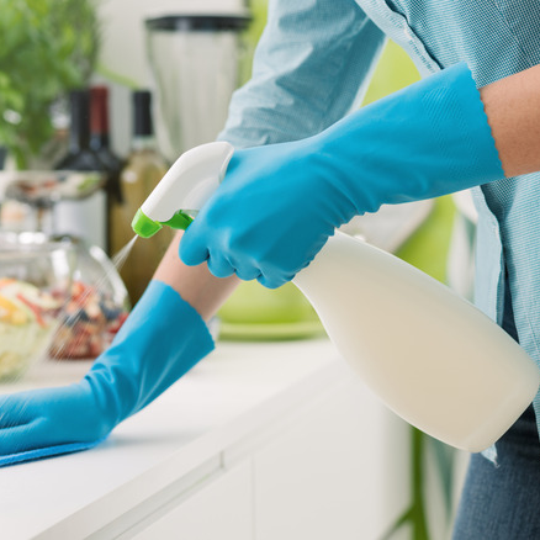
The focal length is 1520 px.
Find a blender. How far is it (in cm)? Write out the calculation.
Pixel: (194, 75)
Edge pixels: (178, 157), (206, 15)
Size in pixels = √((206 - 178)² + (157 - 15)²) = 145 px
True size ≈ 18.0 cm
Depth = focal length · true size / size in pixels = 1520 · 18.0 / 145 = 188.7 cm
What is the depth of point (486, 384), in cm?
111.1
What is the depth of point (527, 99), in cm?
102.4
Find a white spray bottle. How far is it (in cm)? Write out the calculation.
Pixel: (385, 323)
Edge pixels: (170, 171), (518, 416)
Size in pixels = √((518 - 170)² + (416 - 171)²) = 426 px
True size ≈ 31.1 cm
Depth = focal length · true size / size in pixels = 1520 · 31.1 / 426 = 111.0 cm
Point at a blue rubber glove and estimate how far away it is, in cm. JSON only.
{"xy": [86, 400], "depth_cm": 122.5}
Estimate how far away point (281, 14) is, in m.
1.278
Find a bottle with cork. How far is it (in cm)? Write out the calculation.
Pixel: (135, 196)
Edge pixels: (132, 300), (142, 90)
Size in pixels = √((142 - 132)² + (300 - 90)²) = 210 px
True size ≈ 24.3 cm
Depth = focal length · true size / size in pixels = 1520 · 24.3 / 210 = 175.9 cm
